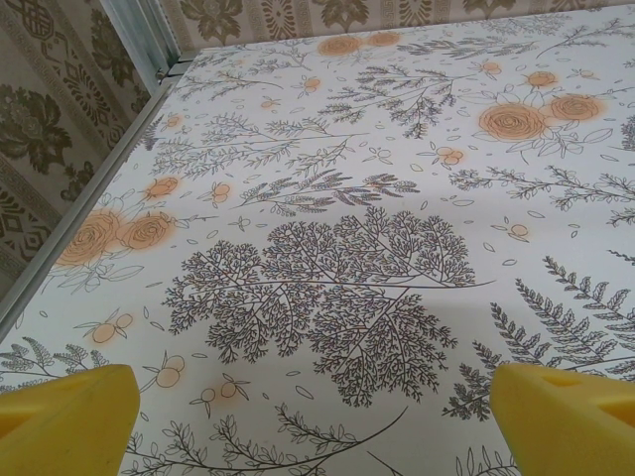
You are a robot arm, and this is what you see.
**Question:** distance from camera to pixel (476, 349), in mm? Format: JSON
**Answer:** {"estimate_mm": 160}

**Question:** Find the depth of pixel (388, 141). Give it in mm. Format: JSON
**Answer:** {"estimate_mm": 256}

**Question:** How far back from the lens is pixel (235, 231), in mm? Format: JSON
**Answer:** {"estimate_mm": 226}

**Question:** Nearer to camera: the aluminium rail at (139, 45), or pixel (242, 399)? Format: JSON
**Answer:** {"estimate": "pixel (242, 399)"}

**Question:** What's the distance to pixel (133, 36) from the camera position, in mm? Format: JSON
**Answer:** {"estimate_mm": 407}

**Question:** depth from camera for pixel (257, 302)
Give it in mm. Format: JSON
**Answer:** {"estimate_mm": 192}

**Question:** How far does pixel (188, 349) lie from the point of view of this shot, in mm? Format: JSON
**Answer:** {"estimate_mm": 181}

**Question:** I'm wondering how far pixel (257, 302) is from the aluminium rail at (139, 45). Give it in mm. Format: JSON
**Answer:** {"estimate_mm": 367}

